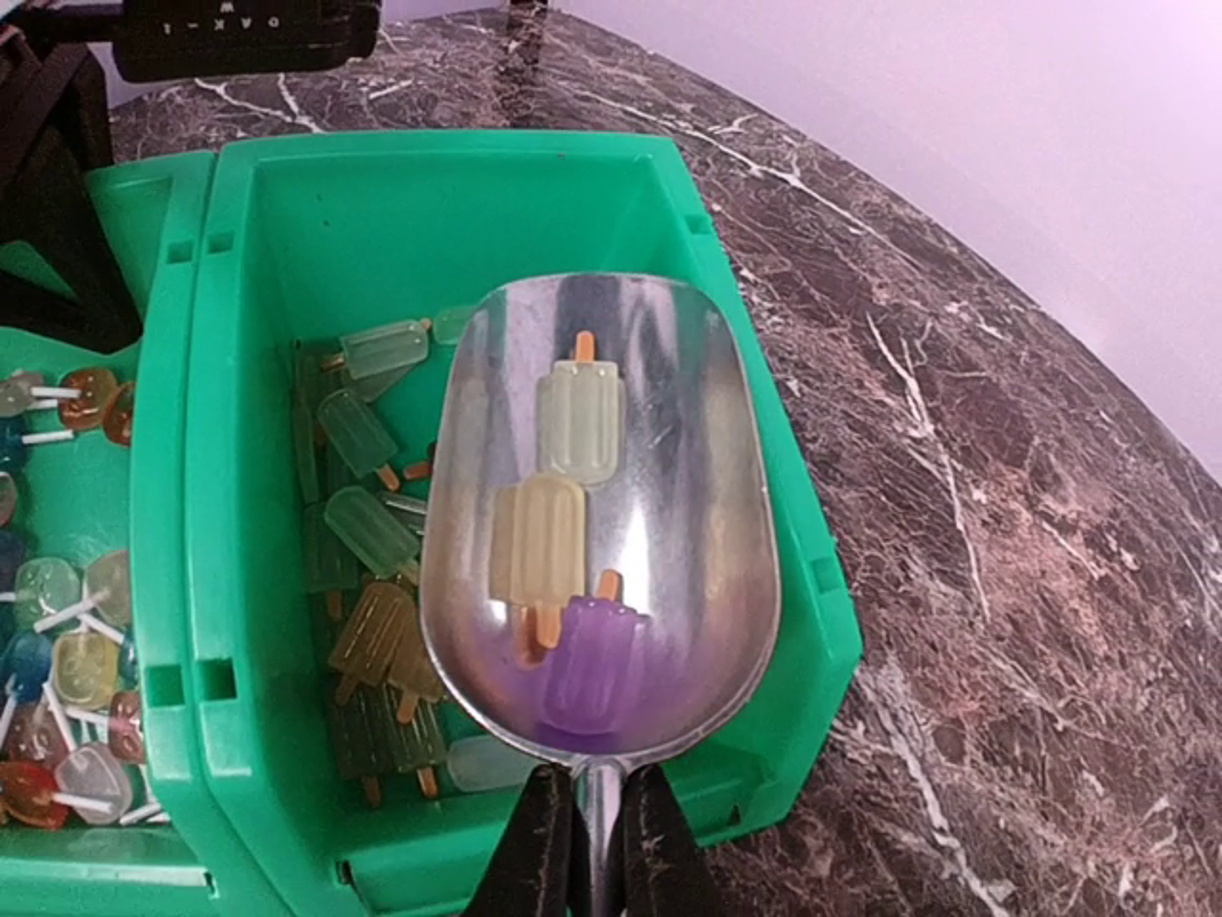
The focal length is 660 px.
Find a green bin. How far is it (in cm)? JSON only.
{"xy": [337, 234], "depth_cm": 16.1}
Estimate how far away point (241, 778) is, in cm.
8.5
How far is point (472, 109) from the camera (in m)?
0.375
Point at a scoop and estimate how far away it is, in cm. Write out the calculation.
Location: (680, 516)
Opposite edges: (421, 595), (779, 595)
Size in the image = 779 - 421 = 358 px
Actual size ≈ 5.9 cm
Depth = focal length × actual size / size in the image = 660 × 5.9 / 358 = 10.9 cm
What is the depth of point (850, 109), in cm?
43.8
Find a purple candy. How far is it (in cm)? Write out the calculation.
Location: (596, 667)
Opposite edges: (547, 661), (643, 672)
Size in the image = √((643 - 547)² + (672 - 661)²) = 97 px
Actual size ≈ 1.5 cm
Depth = focal length × actual size / size in the image = 660 × 1.5 / 97 = 10.2 cm
